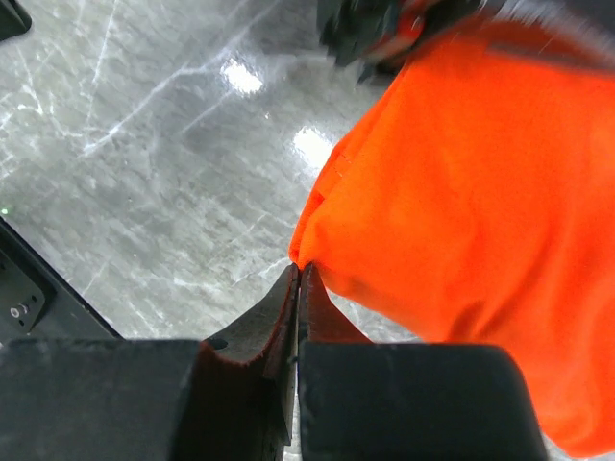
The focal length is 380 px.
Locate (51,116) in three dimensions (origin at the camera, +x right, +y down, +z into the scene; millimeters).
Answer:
(-192, -82, 272)

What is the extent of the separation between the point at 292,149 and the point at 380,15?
115 mm

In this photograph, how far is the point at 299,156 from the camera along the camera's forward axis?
22.0cm

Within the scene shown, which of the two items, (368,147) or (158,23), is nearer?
(368,147)

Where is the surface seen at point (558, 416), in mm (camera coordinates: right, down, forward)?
(121, 94, 186)

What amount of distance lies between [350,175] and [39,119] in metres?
0.25

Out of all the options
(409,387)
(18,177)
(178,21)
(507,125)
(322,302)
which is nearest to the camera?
(409,387)

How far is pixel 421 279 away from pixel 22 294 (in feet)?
1.15

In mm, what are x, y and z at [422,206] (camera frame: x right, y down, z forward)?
(47, -10, 164)

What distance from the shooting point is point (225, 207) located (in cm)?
24.7

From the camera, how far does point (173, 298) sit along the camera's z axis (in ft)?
0.95

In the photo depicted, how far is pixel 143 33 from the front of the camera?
0.747 feet

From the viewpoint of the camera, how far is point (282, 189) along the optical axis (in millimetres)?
230

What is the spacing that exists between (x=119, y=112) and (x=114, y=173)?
44 millimetres

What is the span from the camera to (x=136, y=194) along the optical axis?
0.880 feet

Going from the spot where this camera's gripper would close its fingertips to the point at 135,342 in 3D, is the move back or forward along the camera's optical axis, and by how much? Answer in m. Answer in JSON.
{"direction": "back", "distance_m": 0.115}

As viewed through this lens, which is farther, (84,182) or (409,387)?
(84,182)

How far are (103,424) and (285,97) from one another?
20.3cm

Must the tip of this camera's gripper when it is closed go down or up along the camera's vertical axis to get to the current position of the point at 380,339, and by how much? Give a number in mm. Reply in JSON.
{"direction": "down", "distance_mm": 52}

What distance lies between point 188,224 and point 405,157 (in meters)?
0.16

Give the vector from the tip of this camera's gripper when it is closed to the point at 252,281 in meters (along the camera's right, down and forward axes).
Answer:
(-0.038, 0.018, 0.110)

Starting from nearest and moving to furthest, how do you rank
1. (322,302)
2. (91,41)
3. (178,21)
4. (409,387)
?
(409,387), (322,302), (178,21), (91,41)

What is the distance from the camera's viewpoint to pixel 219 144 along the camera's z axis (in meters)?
0.23

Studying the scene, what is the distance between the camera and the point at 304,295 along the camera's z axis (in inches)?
4.41

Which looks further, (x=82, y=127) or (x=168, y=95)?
(x=82, y=127)

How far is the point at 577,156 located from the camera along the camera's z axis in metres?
0.15

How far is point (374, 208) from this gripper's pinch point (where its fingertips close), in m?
0.04
